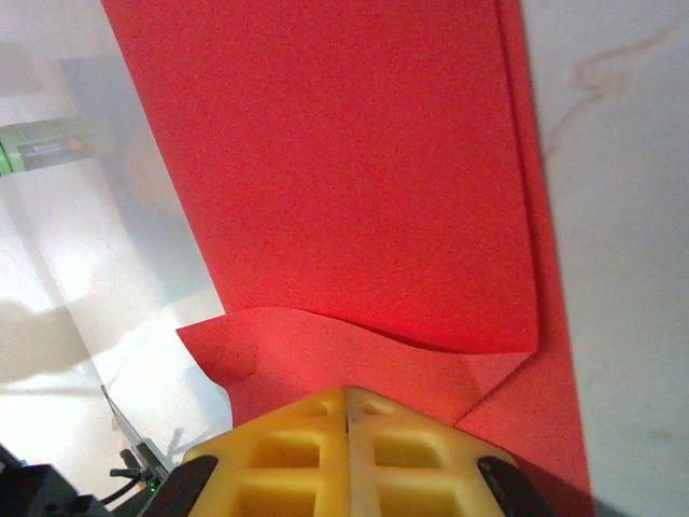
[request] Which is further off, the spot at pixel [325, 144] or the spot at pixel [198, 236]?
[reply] Between the spot at pixel [325, 144] and the spot at pixel [198, 236], the object deeper in the scene is the spot at pixel [198, 236].
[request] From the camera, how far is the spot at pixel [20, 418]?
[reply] Relative to the camera, the spot at pixel [20, 418] sits at a depth of 60.5 cm.
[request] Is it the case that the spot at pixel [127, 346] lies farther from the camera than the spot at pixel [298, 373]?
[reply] yes
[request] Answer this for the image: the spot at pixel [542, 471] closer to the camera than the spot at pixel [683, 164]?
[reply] no
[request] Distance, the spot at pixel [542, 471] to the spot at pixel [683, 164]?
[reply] As the crow flies, the spot at pixel [542, 471] to the spot at pixel [683, 164] is 4.6 cm.
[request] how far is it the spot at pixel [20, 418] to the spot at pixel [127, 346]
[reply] The real-world distance between the spot at pixel [20, 418] and the spot at pixel [127, 346] is approximately 44.2 cm.
